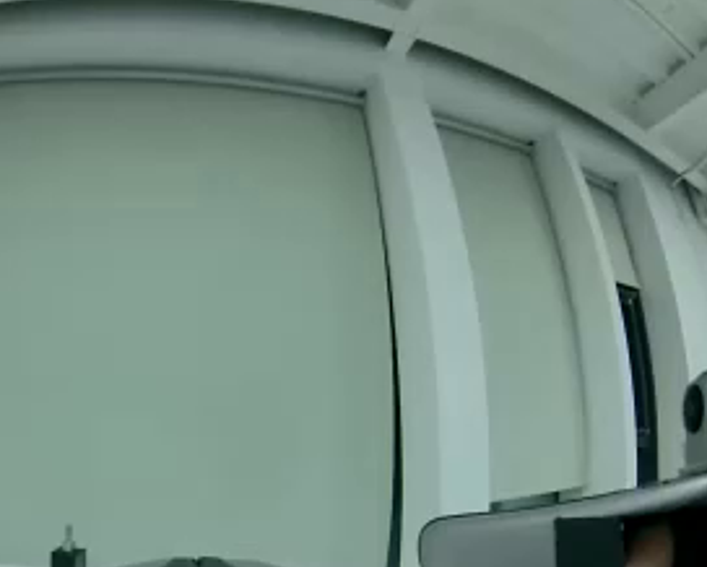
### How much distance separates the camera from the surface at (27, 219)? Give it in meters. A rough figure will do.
1.1

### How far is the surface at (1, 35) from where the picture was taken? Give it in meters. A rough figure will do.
1.1

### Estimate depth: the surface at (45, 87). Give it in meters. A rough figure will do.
1.3

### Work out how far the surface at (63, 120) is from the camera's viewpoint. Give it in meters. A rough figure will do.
1.3

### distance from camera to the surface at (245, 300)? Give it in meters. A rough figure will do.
1.4

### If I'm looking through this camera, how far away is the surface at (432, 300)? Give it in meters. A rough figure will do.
1.5

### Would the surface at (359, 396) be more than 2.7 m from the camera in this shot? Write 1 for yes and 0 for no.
0

